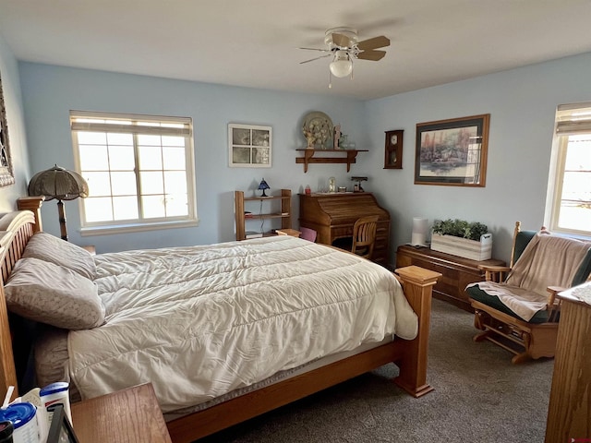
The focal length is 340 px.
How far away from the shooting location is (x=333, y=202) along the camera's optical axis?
4.49 m

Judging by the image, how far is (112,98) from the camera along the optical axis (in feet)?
11.3

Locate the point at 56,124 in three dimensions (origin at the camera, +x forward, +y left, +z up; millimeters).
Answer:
(3262, 2258, 921)

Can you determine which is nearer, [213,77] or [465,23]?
[465,23]

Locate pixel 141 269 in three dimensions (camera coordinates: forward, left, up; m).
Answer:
(2.18, 0.97, -0.30)

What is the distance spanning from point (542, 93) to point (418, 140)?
139 centimetres

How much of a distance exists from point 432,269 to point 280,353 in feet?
8.72

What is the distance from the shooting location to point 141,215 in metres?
3.86

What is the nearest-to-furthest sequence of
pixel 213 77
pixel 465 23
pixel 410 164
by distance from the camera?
pixel 465 23, pixel 213 77, pixel 410 164

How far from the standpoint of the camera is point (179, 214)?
13.3 ft

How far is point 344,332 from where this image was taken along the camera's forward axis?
6.18 ft

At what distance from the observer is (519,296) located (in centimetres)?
274

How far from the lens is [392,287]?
6.95ft

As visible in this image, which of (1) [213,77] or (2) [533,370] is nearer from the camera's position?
(2) [533,370]

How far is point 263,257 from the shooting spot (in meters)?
2.49

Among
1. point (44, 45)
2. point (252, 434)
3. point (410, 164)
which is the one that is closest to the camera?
point (252, 434)

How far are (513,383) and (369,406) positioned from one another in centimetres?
105

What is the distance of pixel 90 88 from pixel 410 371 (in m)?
3.72

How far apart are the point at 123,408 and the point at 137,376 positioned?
27 cm

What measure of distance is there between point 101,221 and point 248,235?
161cm

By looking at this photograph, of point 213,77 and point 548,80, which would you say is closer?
point 548,80

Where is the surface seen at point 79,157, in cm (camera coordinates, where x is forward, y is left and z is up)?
(349, 218, 65)

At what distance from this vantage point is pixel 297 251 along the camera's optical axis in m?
2.64
